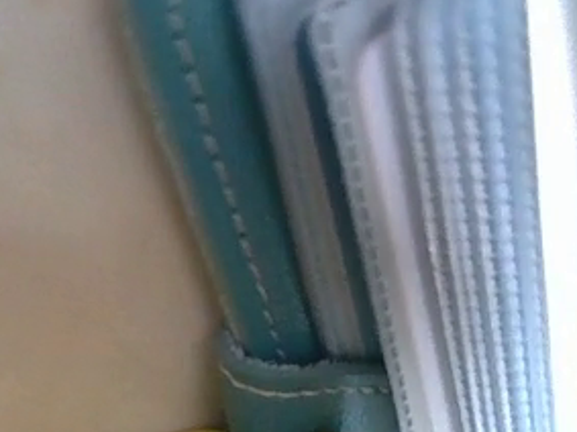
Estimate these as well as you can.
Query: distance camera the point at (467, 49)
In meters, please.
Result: 0.068 meters.
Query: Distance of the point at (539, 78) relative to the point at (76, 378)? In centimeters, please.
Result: 5.2 centimeters.
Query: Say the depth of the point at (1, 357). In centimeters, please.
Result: 7.3 centimeters.
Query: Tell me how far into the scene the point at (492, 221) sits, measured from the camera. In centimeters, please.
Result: 7.8 centimeters.
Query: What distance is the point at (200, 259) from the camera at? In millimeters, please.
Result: 81 millimeters.
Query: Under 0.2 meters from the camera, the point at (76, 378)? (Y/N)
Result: Y.
